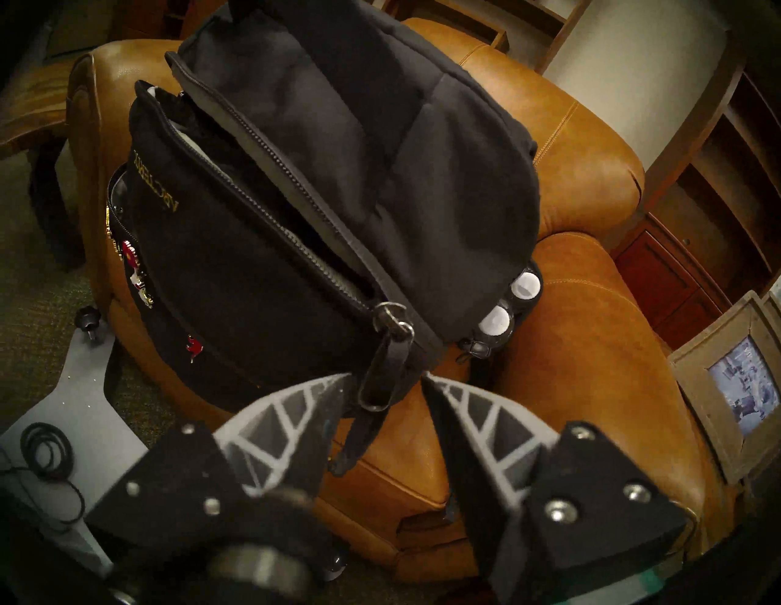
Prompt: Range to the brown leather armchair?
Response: 31.1 centimetres

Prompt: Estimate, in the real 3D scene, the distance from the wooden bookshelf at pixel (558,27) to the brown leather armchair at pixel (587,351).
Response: 158.9 centimetres

